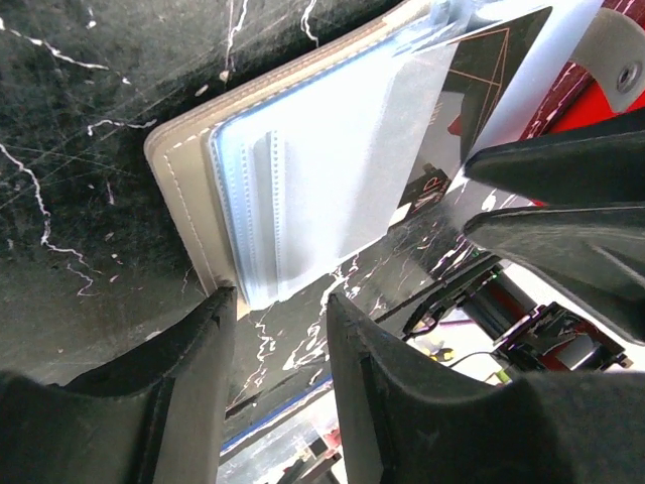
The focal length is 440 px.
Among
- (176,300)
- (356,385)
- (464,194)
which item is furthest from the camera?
(464,194)

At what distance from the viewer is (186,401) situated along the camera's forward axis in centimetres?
7.7

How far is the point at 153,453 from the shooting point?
0.058 meters

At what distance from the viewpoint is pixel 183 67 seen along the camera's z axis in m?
0.078

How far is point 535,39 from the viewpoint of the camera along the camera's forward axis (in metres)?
0.128

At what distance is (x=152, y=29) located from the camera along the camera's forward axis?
0.069m

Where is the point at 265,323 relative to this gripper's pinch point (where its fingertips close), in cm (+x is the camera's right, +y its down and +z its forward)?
(-1.1, 1.8, 5.2)

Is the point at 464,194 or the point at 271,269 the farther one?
the point at 464,194

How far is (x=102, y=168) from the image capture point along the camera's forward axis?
0.270 ft

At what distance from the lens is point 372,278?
25.7 centimetres

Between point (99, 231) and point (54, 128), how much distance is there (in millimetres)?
29

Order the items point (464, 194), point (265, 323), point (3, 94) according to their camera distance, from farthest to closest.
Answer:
point (464, 194)
point (265, 323)
point (3, 94)

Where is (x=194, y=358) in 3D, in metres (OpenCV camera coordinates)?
(-0.026, 0.023, 0.085)

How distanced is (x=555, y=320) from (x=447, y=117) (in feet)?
1.303

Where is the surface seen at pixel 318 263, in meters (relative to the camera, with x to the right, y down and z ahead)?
(-0.002, 0.008, 0.160)

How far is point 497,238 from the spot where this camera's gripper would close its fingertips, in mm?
80

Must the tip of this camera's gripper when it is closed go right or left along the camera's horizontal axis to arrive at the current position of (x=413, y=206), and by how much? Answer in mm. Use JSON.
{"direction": "right", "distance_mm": 51}

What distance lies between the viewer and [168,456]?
6.5 cm

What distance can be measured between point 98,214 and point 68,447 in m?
0.060

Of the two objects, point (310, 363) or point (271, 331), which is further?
point (310, 363)

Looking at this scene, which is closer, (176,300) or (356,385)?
(356,385)

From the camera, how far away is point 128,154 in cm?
8.4

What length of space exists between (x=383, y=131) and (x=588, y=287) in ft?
0.367

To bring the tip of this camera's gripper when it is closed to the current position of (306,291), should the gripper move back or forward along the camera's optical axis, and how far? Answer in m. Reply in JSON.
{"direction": "forward", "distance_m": 0.055}

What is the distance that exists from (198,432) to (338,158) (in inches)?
2.80

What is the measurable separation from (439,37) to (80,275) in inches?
3.94

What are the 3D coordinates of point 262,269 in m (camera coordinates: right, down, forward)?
(-0.019, 0.009, 0.135)
